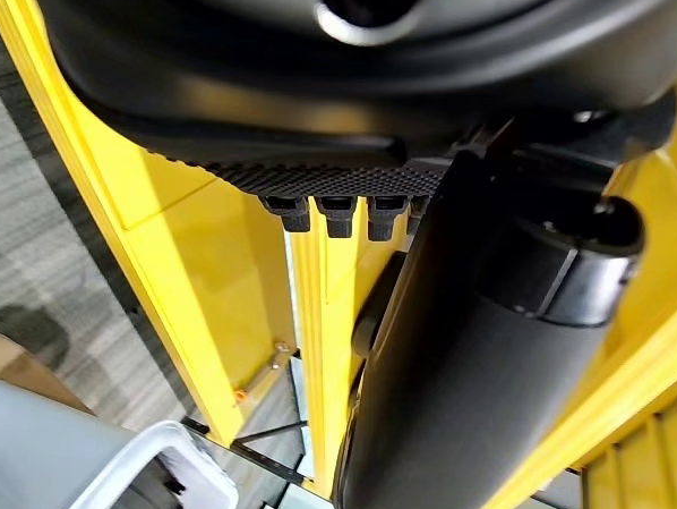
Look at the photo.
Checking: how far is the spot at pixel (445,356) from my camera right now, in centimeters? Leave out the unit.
5.9
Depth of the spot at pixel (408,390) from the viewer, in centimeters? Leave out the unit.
6.6
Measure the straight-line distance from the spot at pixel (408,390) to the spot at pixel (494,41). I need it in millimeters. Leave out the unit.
59
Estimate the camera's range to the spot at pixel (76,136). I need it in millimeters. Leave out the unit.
511
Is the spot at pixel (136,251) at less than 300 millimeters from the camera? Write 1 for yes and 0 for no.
0
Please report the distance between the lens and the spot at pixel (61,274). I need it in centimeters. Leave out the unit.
77.7
